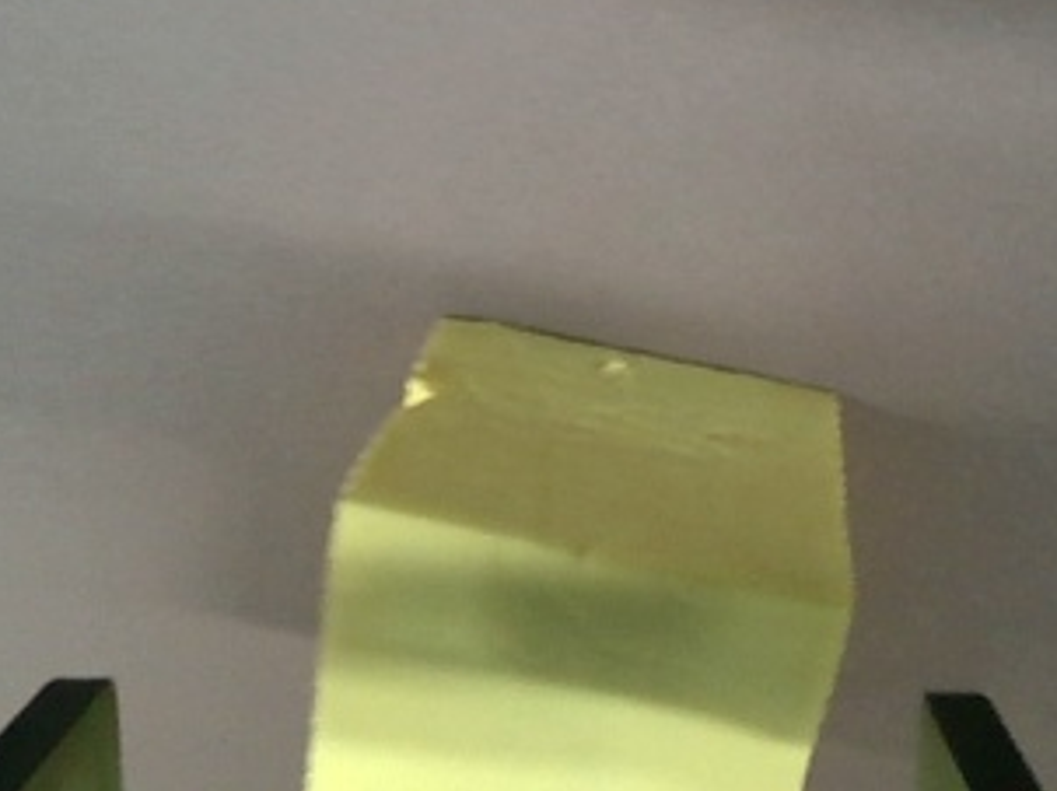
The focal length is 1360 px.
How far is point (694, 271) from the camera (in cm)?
20.8
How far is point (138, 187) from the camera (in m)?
0.215
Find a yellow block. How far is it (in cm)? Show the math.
Position in the image: (589, 565)
Opposite edges: (331, 590), (828, 691)
Apparent size = sqrt((828 - 331)^2 + (691 - 590)^2) = 507 px
Real size: about 6.1 cm
Depth = focal length * real size / apparent size = 1360 * 6.1 / 507 = 16.4 cm
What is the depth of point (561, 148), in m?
0.204
